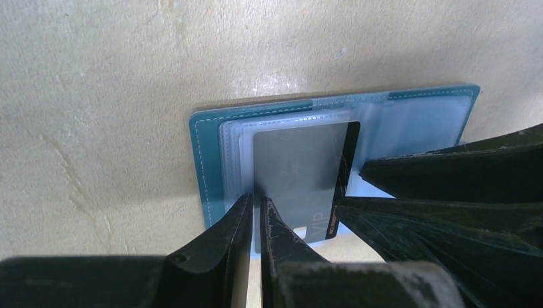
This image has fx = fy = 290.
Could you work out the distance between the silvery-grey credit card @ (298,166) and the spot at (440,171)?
approx. 0.069 meters
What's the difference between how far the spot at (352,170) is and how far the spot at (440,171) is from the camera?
approx. 0.026 meters
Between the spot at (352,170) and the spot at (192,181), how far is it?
approx. 0.088 meters
